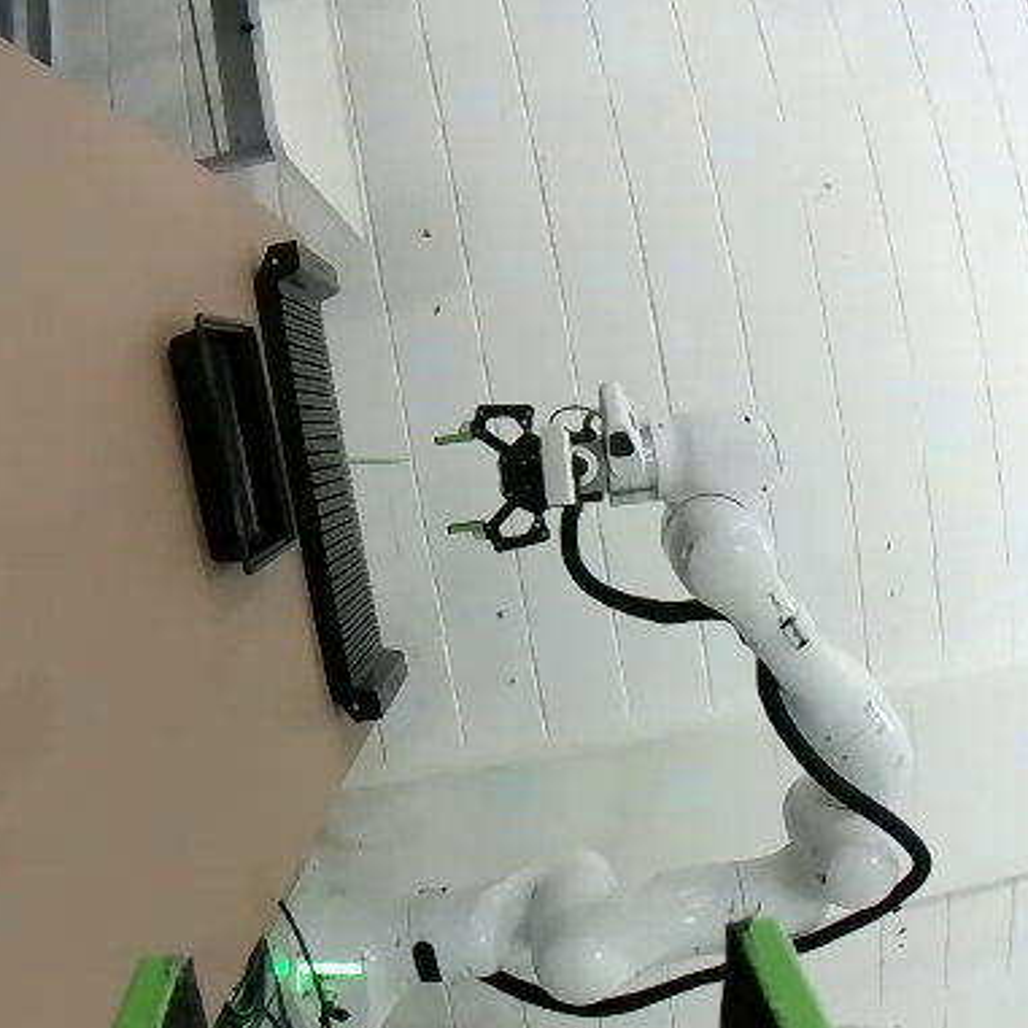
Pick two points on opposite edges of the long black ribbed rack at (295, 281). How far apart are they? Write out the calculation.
Physical size ≈ 47.9 cm
Edges: (287, 245), (372, 718)
Apparent size = √((372 - 287)² + (718 - 245)²) = 481 px
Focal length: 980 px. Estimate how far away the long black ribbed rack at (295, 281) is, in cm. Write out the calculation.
Depth = focal length · physical size / apparent size = 980 · 47.9 / 481 = 97.6 cm
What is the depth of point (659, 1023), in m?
2.393
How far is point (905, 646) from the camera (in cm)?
213.3
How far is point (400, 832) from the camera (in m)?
2.251
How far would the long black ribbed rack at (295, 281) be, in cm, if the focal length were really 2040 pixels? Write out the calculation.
Depth = focal length · physical size / apparent size = 2040 · 47.9 / 481 = 203.2 cm
